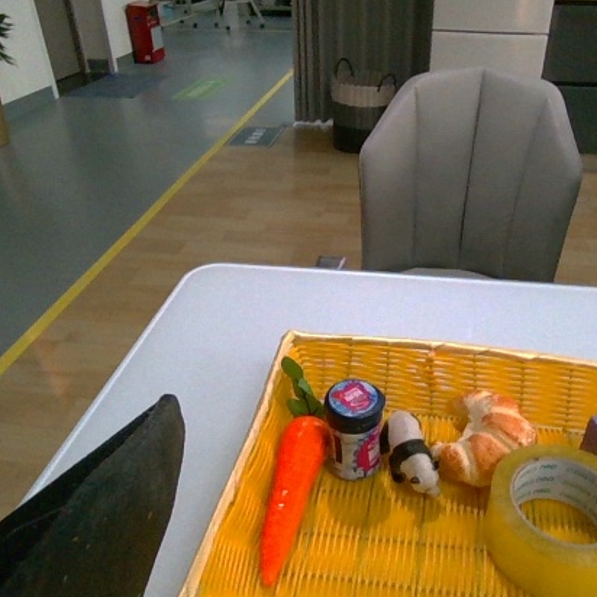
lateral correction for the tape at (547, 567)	Right 12 cm
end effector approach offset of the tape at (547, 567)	17 cm
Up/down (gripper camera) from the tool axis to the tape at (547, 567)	Down
